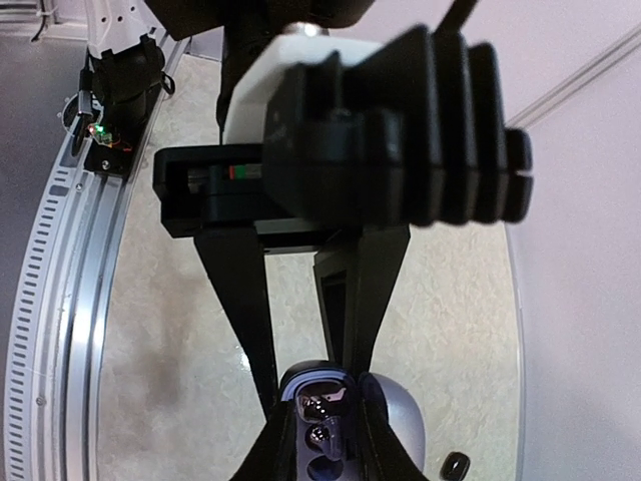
[request] What's the depth to point <39, 334>? Roughly is fine.
[reply] about 0.30 meters
[request] What's the depth to point <545, 189>? Roughly is fine.
[reply] about 0.62 meters
[request] What's the depth to point <430, 115>? Roughly is fine.
[reply] about 0.03 meters
[request] What's the depth to point <238, 387>? Roughly is fine.
[reply] about 0.38 meters
[request] What's the depth to point <59, 258>? Roughly is fine.
[reply] about 0.34 meters
[request] What's the depth to point <489, 398>? Roughly is fine.
[reply] about 0.52 meters
[request] Find the distance between point <182, 310> and the camera. Roughly is fine.
[reply] about 0.38 meters
[request] How far is point <430, 115> from point <545, 189>? Roughly is fine.
[reply] about 0.76 meters
